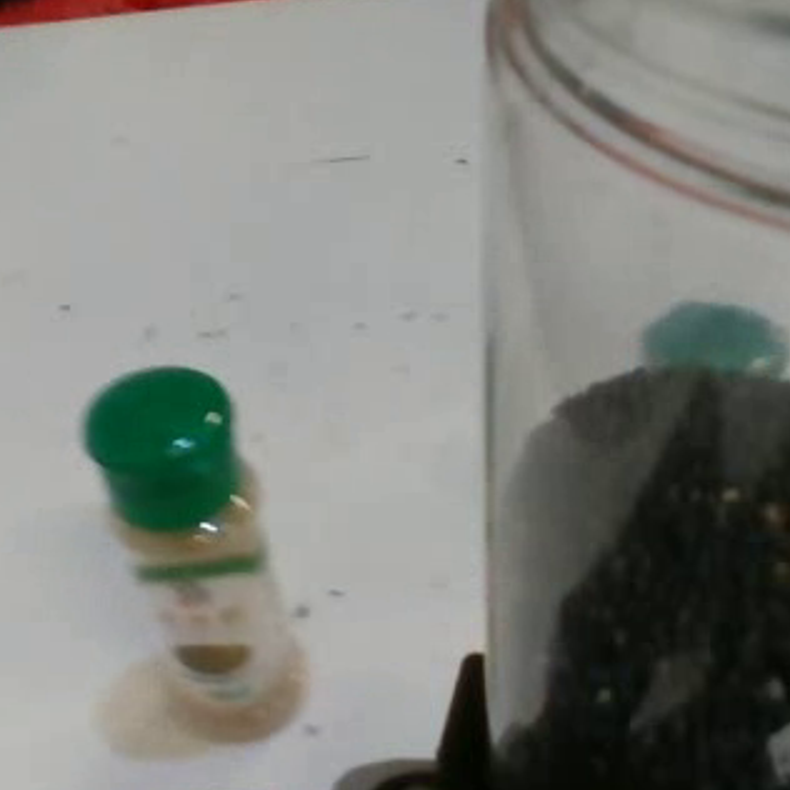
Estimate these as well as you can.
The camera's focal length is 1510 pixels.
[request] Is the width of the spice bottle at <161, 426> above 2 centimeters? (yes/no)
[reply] yes
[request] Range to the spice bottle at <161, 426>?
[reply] approx. 35 centimeters
